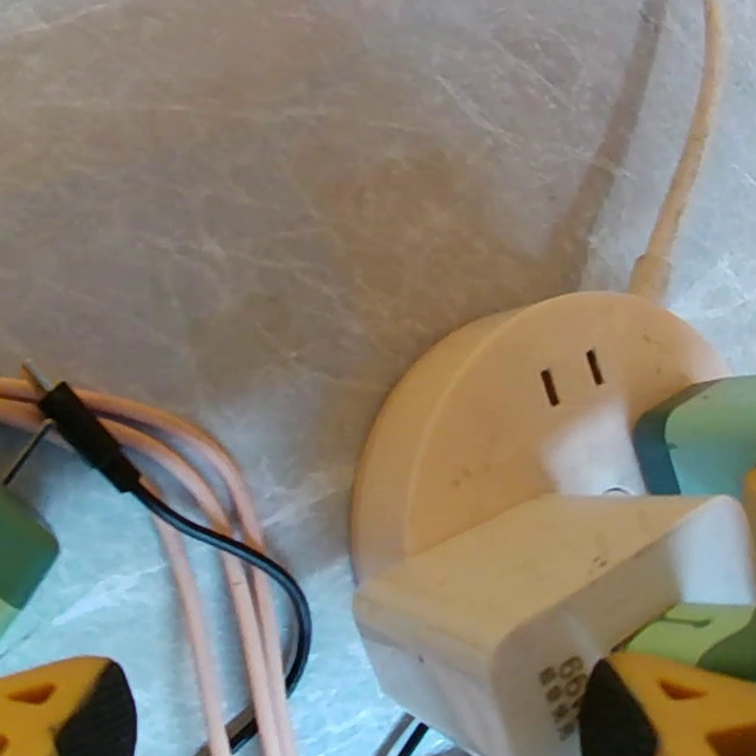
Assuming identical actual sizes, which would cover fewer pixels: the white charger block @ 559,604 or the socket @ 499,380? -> The socket
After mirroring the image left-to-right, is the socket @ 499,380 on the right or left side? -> Left
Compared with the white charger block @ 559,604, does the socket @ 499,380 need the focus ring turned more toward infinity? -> Yes
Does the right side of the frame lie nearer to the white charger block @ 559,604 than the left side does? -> Yes
